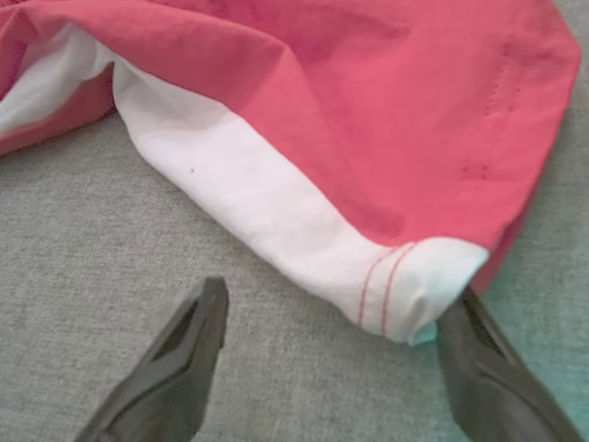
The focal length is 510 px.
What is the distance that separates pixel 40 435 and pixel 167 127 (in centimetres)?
9.2

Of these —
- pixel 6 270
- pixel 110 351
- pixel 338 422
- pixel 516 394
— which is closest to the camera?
pixel 516 394

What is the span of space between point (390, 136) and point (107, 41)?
9.3 centimetres

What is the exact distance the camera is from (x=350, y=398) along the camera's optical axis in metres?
0.099

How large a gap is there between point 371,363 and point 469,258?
30mm

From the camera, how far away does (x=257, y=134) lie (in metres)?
0.142

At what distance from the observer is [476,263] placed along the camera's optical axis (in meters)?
0.092

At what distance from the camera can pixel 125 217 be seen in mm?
153

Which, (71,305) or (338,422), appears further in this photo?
(71,305)

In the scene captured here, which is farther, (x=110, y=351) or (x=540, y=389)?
(x=110, y=351)

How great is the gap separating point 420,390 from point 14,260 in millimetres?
126

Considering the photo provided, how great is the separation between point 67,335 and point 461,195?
103mm

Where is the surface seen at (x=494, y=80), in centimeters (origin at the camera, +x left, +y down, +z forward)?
(-4.8, -3.4, 12.1)

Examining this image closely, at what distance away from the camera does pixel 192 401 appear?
0.088 m

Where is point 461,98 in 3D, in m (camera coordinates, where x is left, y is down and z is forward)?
(-0.040, -0.030, 0.123)

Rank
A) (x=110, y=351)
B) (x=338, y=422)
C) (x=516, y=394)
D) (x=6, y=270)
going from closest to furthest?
(x=516, y=394)
(x=338, y=422)
(x=110, y=351)
(x=6, y=270)

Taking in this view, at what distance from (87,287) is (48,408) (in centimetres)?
3.4

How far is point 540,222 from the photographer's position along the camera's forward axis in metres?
0.111

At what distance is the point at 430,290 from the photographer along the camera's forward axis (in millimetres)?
91

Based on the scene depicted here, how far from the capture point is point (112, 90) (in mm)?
179

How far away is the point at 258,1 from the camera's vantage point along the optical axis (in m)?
0.168

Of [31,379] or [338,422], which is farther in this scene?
[31,379]

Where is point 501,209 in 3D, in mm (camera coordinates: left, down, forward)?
(-42, -2, 100)
